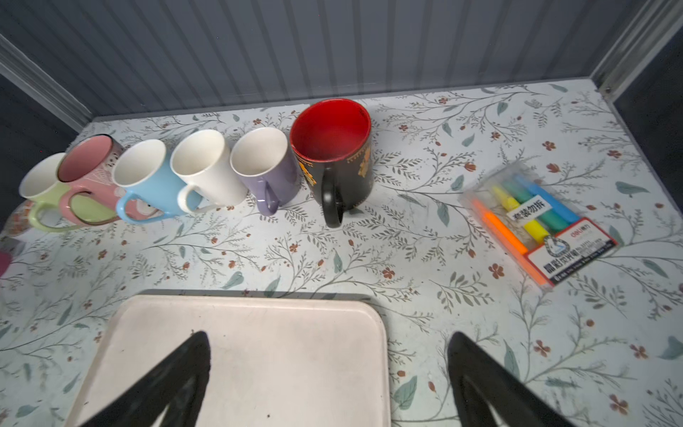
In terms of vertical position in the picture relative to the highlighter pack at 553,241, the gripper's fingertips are further down.
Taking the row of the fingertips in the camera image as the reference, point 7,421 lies below it.
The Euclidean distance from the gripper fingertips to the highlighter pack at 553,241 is 31.9 centimeters.
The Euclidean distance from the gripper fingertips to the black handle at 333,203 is 18.4 centimeters.
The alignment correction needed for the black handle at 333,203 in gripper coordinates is 0.7 centimeters right and 3.0 centimeters down.
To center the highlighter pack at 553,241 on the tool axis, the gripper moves 26.3 centimeters right and 6.9 centimeters down.
